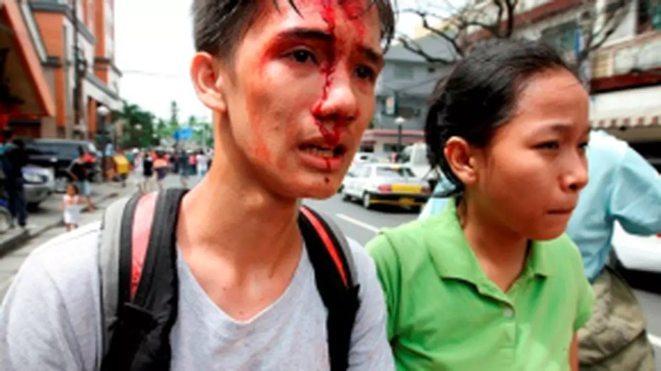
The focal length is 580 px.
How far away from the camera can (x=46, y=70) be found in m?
26.0

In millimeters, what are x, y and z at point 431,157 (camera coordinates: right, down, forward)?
(318, -88, 1820)

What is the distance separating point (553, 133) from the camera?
1375mm

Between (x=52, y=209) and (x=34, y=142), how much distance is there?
13.9 ft

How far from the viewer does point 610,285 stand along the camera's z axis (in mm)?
1787

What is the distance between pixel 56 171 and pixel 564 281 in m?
17.9

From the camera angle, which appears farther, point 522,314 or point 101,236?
point 522,314

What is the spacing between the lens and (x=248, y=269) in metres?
1.16

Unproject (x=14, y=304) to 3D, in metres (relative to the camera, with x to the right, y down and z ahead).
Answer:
(-0.52, 0.19, 0.94)

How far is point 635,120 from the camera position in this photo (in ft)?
43.0

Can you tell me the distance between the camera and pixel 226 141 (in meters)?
1.15

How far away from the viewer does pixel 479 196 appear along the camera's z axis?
152cm

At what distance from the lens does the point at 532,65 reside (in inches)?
57.9

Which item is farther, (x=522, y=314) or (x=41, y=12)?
(x=41, y=12)

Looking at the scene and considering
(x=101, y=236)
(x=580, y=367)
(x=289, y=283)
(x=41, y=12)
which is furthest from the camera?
(x=41, y=12)

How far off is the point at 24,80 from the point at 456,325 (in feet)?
59.5

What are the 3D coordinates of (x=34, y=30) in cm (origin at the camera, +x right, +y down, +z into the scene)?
(-865, -454, 1686)

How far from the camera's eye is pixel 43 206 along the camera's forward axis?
14.7 metres

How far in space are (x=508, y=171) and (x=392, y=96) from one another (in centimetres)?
3828

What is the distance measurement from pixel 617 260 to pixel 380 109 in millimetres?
43022

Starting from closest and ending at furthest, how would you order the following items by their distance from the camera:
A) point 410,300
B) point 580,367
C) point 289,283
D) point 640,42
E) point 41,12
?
point 289,283 < point 410,300 < point 580,367 < point 640,42 < point 41,12

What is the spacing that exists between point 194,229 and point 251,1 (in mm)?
454

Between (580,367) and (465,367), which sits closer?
(465,367)
